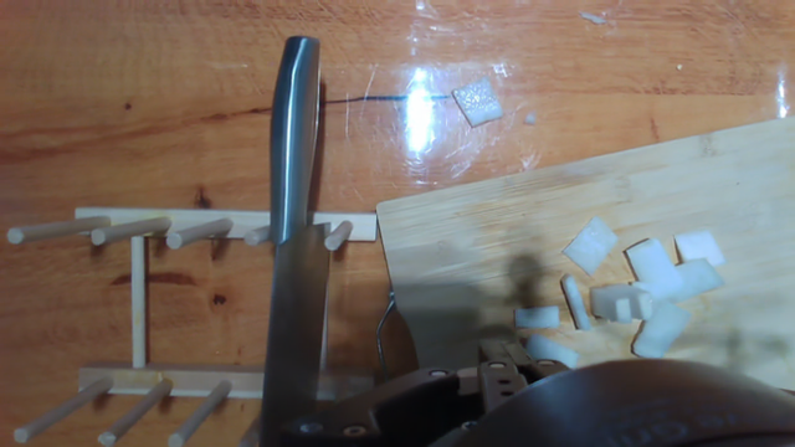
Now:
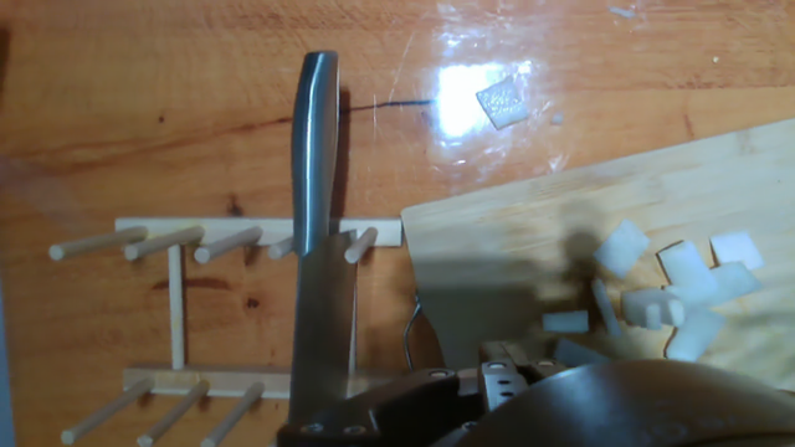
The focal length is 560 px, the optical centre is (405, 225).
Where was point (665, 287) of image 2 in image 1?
[632, 283]
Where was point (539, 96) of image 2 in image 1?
[513, 96]
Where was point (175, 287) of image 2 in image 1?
[138, 281]
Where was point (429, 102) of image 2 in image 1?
[405, 98]
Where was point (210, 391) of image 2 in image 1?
[173, 391]
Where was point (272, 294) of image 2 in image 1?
[240, 290]
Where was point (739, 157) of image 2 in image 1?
[702, 159]
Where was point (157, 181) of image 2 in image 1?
[121, 171]
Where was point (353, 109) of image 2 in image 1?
[329, 102]
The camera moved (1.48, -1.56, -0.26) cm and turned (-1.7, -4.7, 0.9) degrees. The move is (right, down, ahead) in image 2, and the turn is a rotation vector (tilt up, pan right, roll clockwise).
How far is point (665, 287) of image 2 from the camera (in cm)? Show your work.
In image 1: (632, 283)
Lens distortion: small
Without the rotation = (632, 283) rotated by (1.7, 4.7, -0.9) degrees = (688, 264)
Shift in x = 688 - 665 = 23 px
Pixels from centre = 688 - 405 = 283 px
Depth = (focal length · move right - pixels from centre · move ahead) / shift = (560 · 1.48 - 283 · (-0.26)) / 23 = (828.8 - (-73.58)) / 23 = 902.38 / 23 = 39.2 cm
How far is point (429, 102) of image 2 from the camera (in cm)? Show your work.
In image 1: (405, 98)
Lens distortion: small
Without the rotation = (405, 98) rotated by (1.7, 4.7, -0.9) degrees = (449, 80)
Shift in y = 80 - 102 = -22 px
Pixels from centre = 80 - 225 = -145 px
Depth = (focal length · move down - pixels from centre · move ahead) / shift = (560 · (-1.56) - (-145) · (-0.26)) / (-22) = (-873.6 - 37.7) / (-22) = -911.3 / (-22) = 41.4 cm
